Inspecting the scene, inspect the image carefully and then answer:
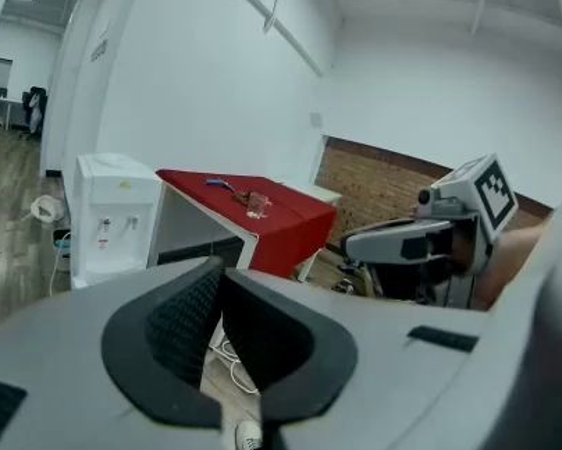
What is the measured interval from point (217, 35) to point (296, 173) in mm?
1850

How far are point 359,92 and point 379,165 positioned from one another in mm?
911

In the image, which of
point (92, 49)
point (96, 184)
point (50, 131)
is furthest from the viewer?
point (50, 131)

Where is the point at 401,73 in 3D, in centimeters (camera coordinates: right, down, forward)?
(153.2, -162.6, 202.1)

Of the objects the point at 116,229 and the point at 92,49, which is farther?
the point at 92,49

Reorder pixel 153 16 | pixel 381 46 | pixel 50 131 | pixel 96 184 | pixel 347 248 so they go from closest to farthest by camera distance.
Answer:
pixel 347 248 < pixel 96 184 < pixel 153 16 < pixel 50 131 < pixel 381 46

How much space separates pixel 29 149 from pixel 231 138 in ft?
12.914

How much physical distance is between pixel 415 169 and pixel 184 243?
2.533 m

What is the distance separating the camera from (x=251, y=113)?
1517 mm

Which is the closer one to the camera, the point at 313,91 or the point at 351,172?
the point at 313,91

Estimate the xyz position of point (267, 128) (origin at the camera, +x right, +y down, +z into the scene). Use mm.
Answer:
(-91, -860, 1781)

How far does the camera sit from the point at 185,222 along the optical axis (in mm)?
1481

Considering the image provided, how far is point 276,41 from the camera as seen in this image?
4.515 ft

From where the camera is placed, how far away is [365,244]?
20.5 cm

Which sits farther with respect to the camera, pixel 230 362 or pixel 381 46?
pixel 381 46

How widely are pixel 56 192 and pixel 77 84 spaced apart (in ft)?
4.140

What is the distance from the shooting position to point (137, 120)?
2.689ft

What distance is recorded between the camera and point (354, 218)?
2.756 meters

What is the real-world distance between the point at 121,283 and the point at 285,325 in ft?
0.214

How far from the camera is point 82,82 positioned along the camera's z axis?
3.241ft

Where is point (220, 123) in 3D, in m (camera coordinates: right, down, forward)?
(-0.401, -0.704, 1.301)

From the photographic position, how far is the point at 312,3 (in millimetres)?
1485

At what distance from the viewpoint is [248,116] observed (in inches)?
59.03
